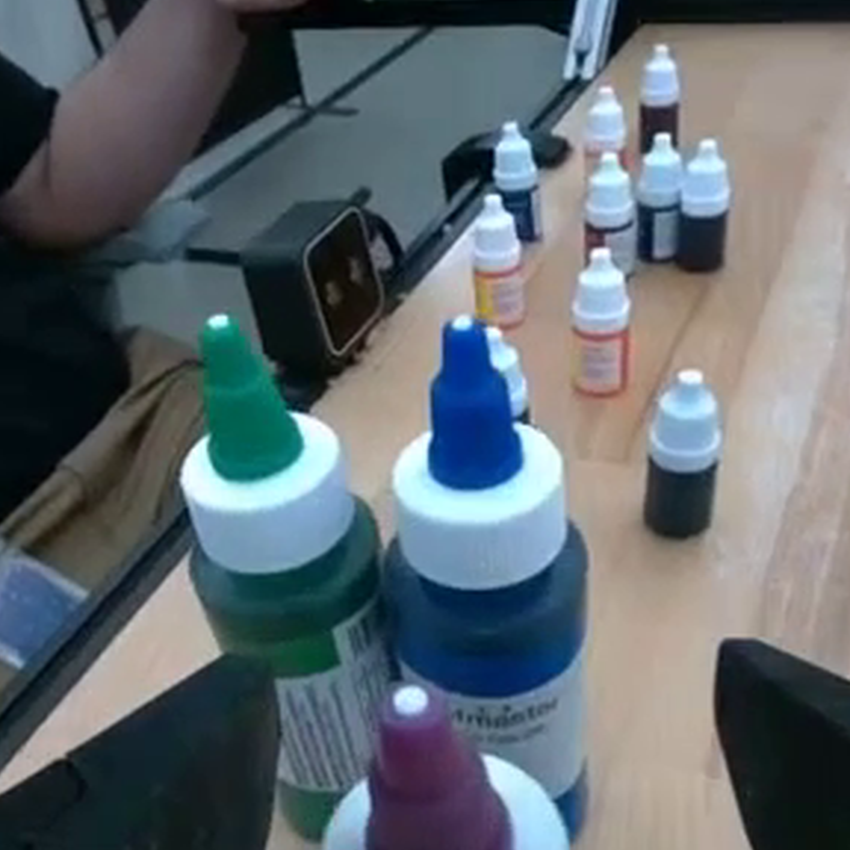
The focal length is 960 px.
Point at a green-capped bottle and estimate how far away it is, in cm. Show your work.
Position in the image: (281, 565)
Endpoints: (200, 603), (376, 534)
Apparent size = sqrt((376 - 200)^2 + (603 - 534)^2) = 189 px
Physical size: about 3.3 cm
Depth = focal length * physical size / apparent size = 960 * 3.3 / 189 = 16.8 cm
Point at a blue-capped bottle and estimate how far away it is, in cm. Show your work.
Position in the image: (485, 556)
Endpoints: (385, 575), (585, 575)
Apparent size = 585 - 385 = 200 px
Physical size: about 3.3 cm
Depth = focal length * physical size / apparent size = 960 * 3.3 / 200 = 15.8 cm
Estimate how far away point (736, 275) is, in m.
0.372
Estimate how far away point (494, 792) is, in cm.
9.6
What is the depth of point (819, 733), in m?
0.082
